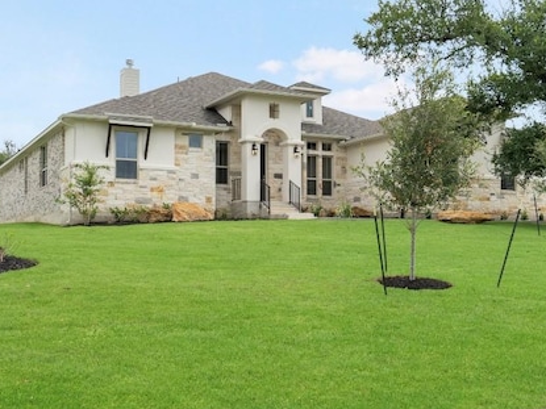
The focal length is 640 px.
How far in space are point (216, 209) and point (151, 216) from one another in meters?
3.62

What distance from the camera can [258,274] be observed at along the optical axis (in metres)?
10.7

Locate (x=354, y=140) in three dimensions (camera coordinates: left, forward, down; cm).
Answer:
(-362, 2840, -287)

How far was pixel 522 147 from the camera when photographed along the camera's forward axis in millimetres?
25132

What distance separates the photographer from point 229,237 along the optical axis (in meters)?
16.8

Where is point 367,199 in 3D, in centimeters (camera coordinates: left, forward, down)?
(-420, 2850, -24)

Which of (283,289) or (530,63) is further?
(530,63)

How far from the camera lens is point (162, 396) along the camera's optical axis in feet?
17.8

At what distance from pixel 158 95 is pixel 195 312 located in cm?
2014

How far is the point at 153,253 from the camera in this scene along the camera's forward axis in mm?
13328

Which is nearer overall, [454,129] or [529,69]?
[454,129]

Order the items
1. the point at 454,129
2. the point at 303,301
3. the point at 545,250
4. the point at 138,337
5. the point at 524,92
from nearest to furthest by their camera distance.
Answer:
the point at 138,337
the point at 303,301
the point at 454,129
the point at 545,250
the point at 524,92

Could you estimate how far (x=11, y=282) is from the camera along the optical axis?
953cm

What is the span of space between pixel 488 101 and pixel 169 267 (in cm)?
1888

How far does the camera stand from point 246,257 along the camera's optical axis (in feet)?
42.1

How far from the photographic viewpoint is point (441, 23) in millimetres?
26203

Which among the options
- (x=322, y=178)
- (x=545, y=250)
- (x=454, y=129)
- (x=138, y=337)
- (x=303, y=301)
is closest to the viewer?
(x=138, y=337)

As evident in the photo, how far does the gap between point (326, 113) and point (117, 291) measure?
23493mm

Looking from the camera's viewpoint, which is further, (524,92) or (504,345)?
(524,92)

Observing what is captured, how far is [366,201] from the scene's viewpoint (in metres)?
28.5

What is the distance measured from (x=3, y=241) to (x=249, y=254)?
20.0ft

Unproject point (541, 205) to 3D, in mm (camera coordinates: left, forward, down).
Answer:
(-12409, 29960, 51)

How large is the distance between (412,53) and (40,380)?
79.7 ft
